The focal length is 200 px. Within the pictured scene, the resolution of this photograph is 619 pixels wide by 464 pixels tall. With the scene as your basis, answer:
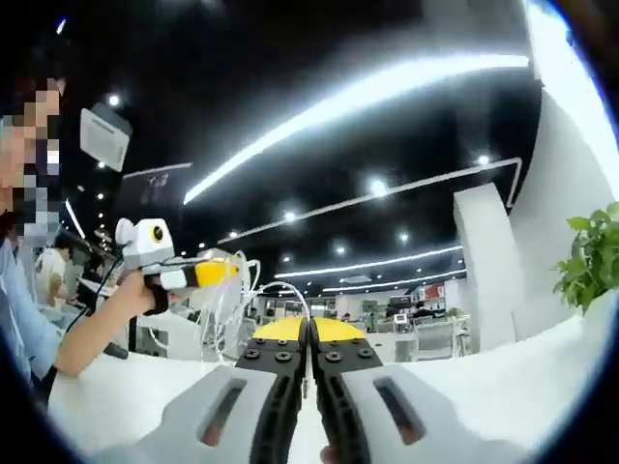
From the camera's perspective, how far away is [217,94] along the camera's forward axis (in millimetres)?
1659

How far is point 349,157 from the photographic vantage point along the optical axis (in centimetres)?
244.3

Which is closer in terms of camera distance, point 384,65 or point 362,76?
point 384,65

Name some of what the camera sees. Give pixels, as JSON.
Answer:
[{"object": "worktop", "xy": [503, 372]}]

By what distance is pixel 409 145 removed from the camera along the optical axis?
6.932ft

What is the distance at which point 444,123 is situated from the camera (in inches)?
66.64

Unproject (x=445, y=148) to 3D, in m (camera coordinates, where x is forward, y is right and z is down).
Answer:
(1.993, 1.726, -1.030)

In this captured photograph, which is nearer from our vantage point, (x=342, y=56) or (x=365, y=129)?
(x=342, y=56)

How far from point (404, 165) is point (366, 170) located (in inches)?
21.36

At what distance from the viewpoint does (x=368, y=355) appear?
6.9cm

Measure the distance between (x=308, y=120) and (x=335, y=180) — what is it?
1306 millimetres

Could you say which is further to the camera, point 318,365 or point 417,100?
point 417,100

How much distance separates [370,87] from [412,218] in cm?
271.0

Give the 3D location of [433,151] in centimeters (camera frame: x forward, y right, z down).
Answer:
(208.7, 158.7, -99.8)

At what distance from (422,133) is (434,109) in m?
0.369

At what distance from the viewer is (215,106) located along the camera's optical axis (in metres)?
1.796

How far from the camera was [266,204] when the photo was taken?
342.8 cm

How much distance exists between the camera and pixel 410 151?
7.152 ft
